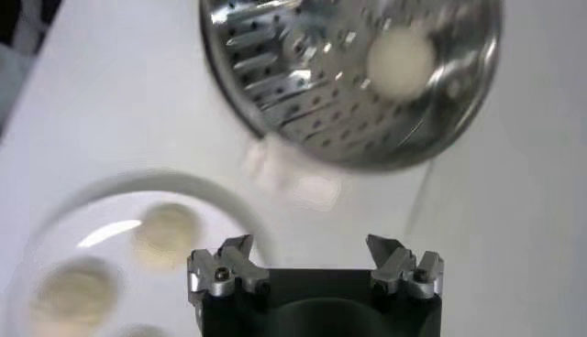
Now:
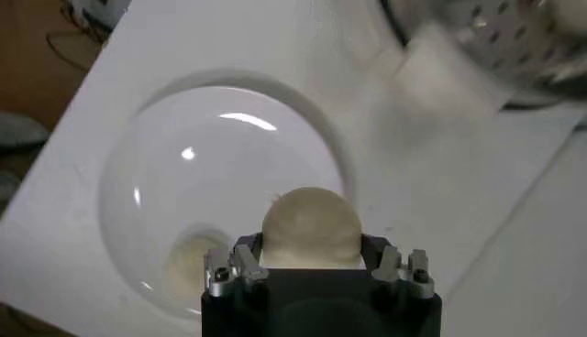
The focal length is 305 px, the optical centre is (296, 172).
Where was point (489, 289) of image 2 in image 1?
hidden
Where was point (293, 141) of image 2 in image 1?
[202, 226]
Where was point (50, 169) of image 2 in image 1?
out of view
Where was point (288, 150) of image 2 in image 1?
[200, 235]
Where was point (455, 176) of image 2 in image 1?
[356, 212]
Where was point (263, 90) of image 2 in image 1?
[162, 186]
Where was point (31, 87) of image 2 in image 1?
out of view
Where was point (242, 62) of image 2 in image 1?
[134, 166]
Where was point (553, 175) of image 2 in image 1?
[432, 188]
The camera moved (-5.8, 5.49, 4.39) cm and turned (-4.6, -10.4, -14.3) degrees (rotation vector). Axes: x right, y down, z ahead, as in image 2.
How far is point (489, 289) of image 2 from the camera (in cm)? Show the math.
In image 1: hidden, so can't triangulate
Depth by eye ≈ 47.2 cm
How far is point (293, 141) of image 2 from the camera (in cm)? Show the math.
In image 1: (202, 226)
Lens distortion: small
Corrected for the turn = (202, 226) rotated by (4.6, 10.4, 14.3) degrees = (253, 183)
Disparity in y = 183 − 141 = 42 px
Pixels from centre = 183 − 172 = 11 px
Depth = (focal length × move down − pixels from centre × move ahead) ÷ disparity = (305 × 5.49 − 11 × 4.39) ÷ 42 = (1674.45 − 48.29) ÷ 42 = 1626.16 ÷ 42 = 38.7 cm
